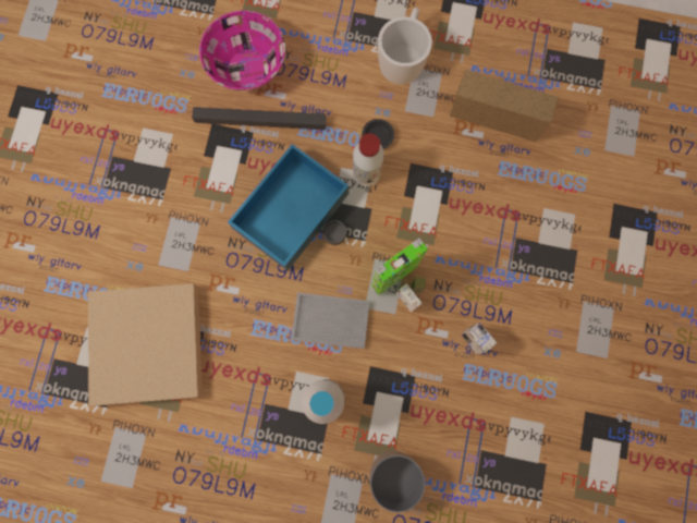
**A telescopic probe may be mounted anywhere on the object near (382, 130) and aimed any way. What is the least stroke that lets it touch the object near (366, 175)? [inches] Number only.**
0.6

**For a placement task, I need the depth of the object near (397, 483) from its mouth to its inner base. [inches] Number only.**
2.4

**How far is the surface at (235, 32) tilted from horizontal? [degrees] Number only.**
61

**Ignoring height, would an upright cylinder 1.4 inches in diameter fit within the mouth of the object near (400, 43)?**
yes

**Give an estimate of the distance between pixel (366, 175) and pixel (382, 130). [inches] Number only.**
4.3

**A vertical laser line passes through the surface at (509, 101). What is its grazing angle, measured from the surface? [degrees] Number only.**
90

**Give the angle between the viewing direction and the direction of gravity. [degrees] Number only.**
10

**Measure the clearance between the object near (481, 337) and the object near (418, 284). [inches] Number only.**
3.4

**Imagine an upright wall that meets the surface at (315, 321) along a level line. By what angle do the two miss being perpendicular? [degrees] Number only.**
0

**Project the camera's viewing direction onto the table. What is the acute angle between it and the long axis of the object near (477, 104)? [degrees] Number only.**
73

